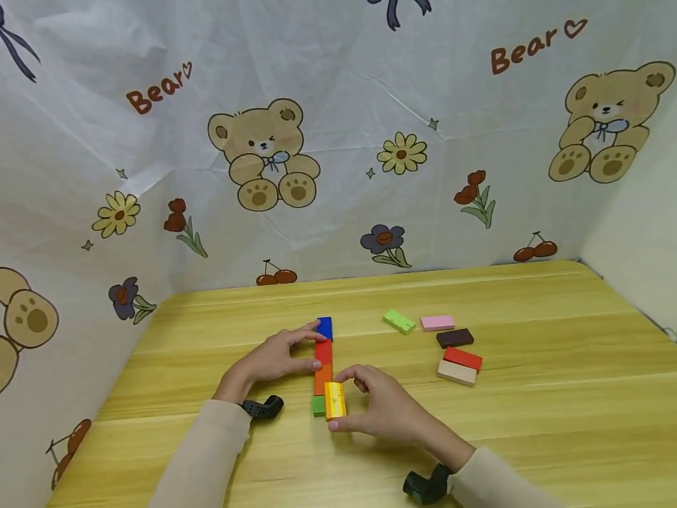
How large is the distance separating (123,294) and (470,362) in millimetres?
655

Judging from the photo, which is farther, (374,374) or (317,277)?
(317,277)

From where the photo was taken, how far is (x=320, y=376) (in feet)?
1.851

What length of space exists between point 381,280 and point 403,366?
250 millimetres

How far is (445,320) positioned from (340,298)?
22.2 cm

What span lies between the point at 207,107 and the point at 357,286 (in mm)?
483

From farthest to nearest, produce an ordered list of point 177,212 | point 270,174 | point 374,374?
point 177,212
point 270,174
point 374,374

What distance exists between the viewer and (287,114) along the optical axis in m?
0.562

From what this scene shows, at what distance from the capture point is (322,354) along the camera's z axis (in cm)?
60.1

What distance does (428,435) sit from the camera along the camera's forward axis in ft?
1.307

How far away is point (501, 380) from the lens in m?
0.535

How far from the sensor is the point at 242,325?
2.240 ft

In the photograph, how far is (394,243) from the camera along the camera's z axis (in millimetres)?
733

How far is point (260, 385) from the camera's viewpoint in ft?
1.873

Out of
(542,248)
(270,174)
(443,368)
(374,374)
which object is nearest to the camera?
(374,374)

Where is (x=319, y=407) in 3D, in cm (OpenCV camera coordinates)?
(-3.0, 26.6, 51.7)

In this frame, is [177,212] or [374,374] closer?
[374,374]

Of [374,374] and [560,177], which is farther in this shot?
[560,177]

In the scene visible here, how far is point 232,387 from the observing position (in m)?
0.498

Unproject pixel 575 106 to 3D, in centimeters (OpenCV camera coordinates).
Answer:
(41.6, -28.8, 57.7)

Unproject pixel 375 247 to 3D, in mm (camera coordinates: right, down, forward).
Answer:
(84, -16, 742)

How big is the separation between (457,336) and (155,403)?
1.789 ft

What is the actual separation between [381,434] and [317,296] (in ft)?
1.196
